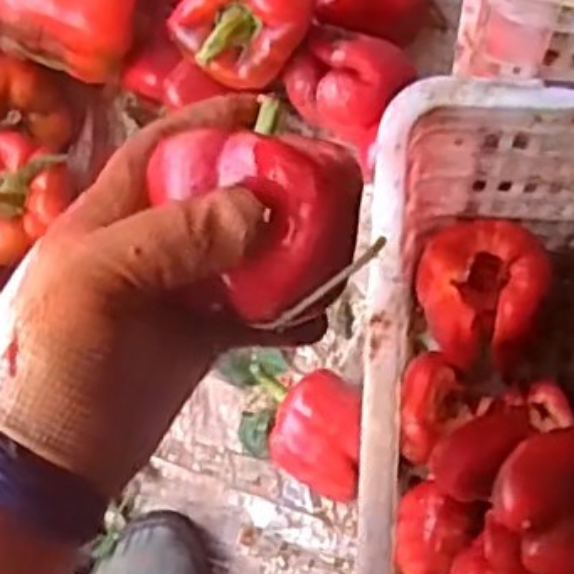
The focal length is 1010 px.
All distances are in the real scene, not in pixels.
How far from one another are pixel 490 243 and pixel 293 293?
1.223 feet

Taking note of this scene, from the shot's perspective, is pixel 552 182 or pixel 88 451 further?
pixel 552 182

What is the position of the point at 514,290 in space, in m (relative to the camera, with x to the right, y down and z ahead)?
(0.154, 0.002, 0.674)

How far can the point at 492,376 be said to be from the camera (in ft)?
2.460

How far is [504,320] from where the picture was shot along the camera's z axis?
67.9cm

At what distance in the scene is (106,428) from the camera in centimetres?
34.0

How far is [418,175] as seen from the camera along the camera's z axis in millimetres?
611

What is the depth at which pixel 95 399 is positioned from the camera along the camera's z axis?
0.330 metres

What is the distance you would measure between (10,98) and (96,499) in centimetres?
49.6

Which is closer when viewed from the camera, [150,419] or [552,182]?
[150,419]

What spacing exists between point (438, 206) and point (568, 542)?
0.776ft

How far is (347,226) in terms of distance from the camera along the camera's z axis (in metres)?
0.357

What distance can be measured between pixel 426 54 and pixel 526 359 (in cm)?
25.9

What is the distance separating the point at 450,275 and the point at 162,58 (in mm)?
267

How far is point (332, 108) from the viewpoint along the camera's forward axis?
2.432ft

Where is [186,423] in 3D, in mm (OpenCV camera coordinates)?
(-77, 104, 781)

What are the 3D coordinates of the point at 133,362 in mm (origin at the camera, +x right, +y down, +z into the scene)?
(-51, 25, 342)

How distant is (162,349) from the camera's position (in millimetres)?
353

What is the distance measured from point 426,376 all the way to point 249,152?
0.408 metres

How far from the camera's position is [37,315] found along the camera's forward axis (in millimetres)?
318
